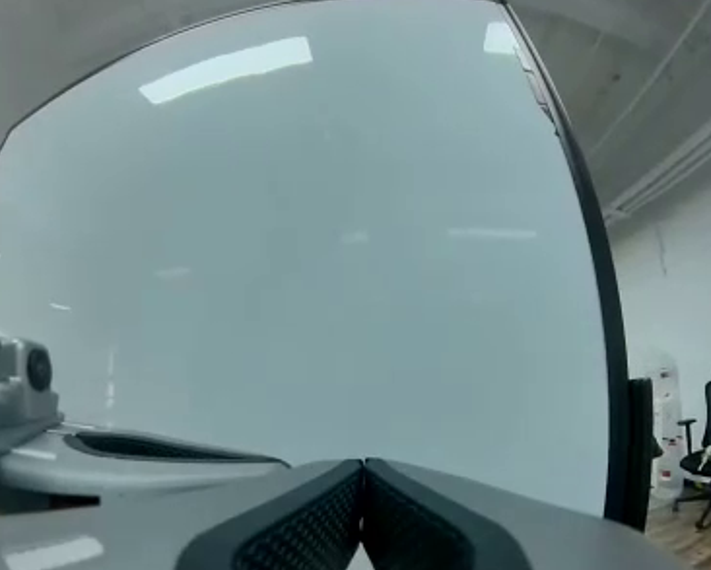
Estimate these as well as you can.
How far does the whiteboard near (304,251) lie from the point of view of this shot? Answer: about 29.1 centimetres
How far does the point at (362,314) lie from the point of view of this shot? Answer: about 26.6 centimetres
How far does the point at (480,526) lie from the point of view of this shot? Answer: about 5.3 centimetres
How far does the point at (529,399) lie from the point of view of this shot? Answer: about 22.3 centimetres
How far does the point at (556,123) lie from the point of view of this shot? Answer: about 30.0 centimetres
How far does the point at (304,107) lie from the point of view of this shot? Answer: about 34.0 centimetres
